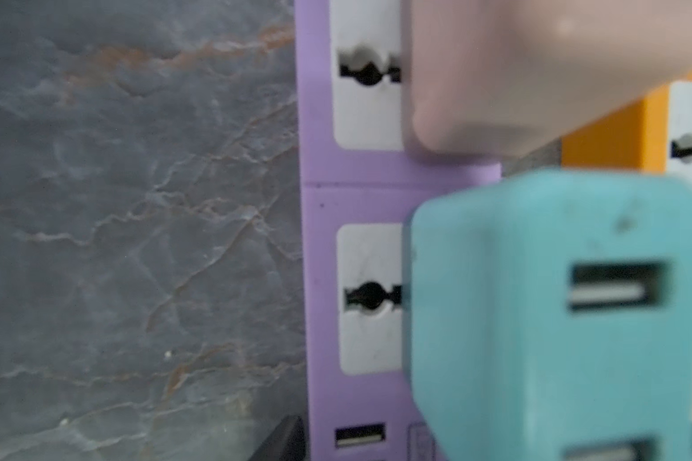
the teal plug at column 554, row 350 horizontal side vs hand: right
